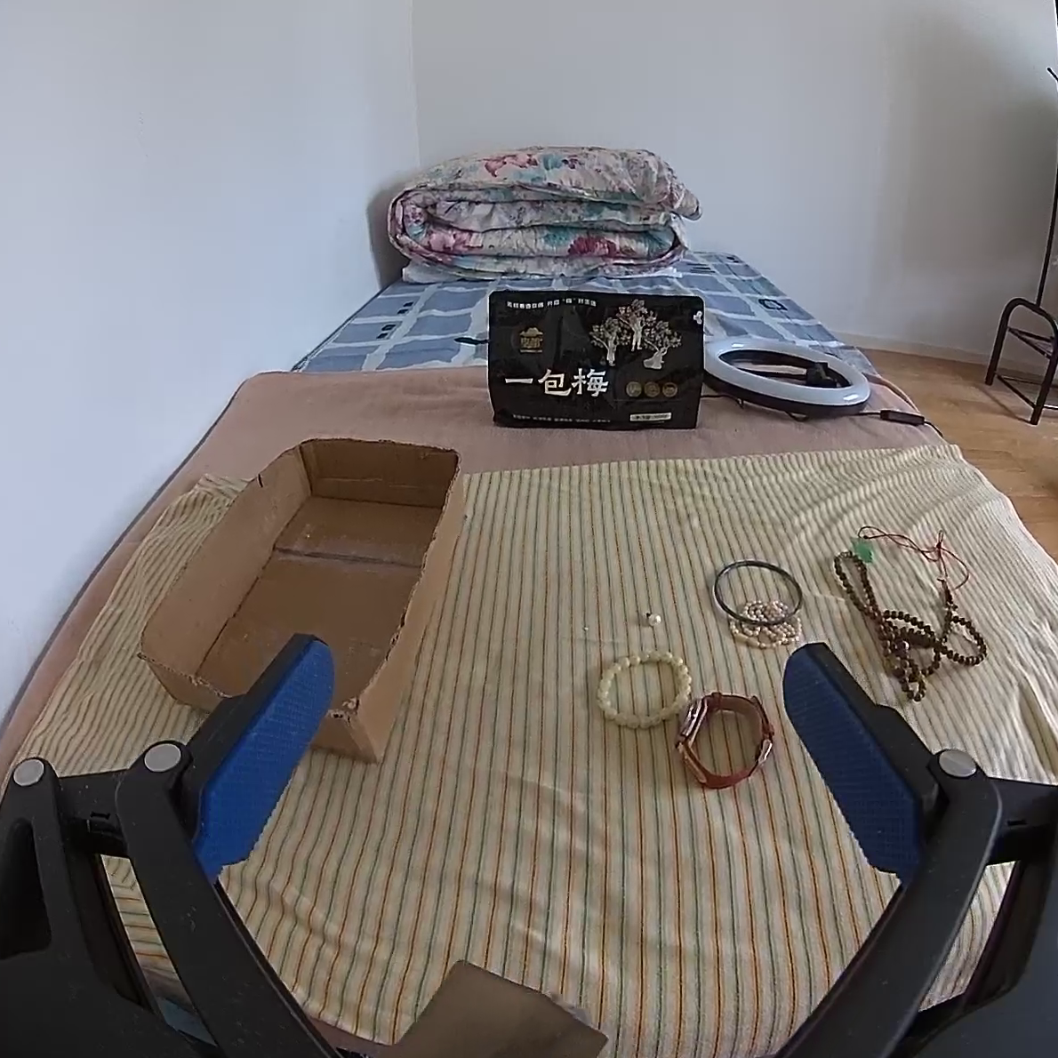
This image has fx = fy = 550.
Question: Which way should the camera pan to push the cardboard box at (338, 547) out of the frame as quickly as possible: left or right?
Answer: right

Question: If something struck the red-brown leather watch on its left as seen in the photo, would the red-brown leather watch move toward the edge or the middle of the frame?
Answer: the edge

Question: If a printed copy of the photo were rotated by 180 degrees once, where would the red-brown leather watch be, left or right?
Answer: left

